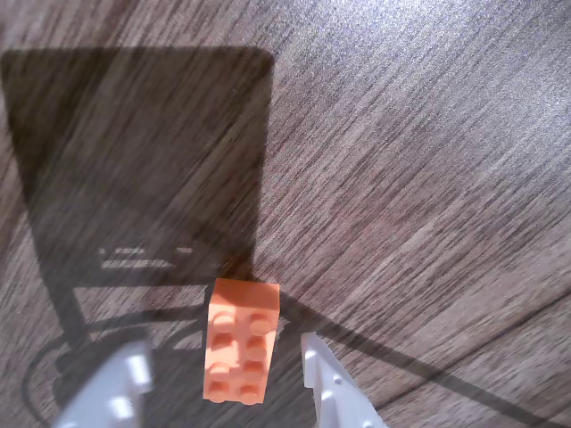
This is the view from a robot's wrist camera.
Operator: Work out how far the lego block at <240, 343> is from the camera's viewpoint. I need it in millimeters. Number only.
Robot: 84
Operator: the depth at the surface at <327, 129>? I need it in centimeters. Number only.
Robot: 7.3
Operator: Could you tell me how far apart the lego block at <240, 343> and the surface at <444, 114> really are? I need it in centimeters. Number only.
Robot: 7.5
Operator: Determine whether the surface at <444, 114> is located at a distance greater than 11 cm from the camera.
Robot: no
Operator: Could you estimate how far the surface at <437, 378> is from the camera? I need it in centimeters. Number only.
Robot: 10.4
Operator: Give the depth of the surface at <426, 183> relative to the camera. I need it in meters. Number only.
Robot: 0.077
